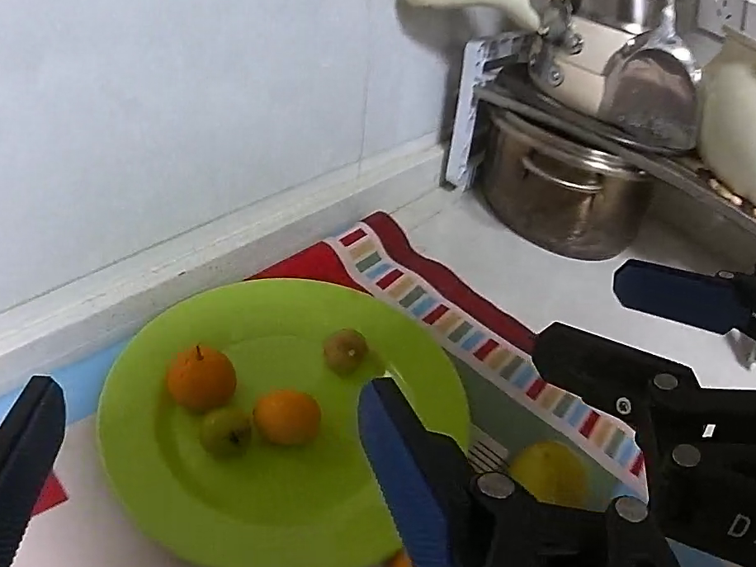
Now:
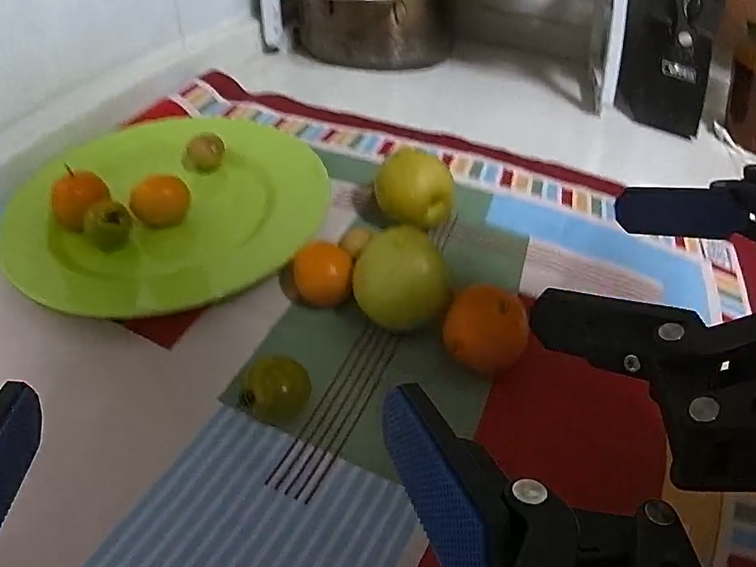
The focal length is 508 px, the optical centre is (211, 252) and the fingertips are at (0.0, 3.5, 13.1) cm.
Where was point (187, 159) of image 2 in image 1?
[325, 357]
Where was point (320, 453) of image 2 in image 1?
out of view
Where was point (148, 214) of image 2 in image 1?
[269, 432]
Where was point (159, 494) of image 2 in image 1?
out of view
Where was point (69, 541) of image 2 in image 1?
out of view
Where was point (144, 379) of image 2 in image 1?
out of view
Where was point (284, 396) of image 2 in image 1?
out of view
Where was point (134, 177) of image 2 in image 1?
[266, 378]
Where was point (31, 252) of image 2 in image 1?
[135, 415]
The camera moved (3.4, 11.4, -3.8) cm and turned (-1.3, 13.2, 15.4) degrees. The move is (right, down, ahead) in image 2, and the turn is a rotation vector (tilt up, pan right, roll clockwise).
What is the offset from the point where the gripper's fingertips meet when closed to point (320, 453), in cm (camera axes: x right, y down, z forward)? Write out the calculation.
Match in image 1: out of view, so can't triangulate
Depth ≈ 19.5 cm
Right of the camera ≈ 4.5 cm
Down from the camera ≈ 8.3 cm
Offset = (right, down, depth) - fingertips = (4.5, 8.3, 19.5) - (0.0, 3.5, 13.1) = (4.5, 4.8, 6.4) cm
Between the fingers? no
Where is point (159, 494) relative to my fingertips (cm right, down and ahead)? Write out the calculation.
Match in image 1: out of view, so can't triangulate
Depth ≈ 19.0 cm
Right of the camera ≈ -2.1 cm
Down from the camera ≈ 9.9 cm
Offset = (right, down, depth) - fingertips = (-2.1, 9.9, 19.0) - (0.0, 3.5, 13.1) = (-2.1, 6.4, 5.9) cm
Between the fingers? no
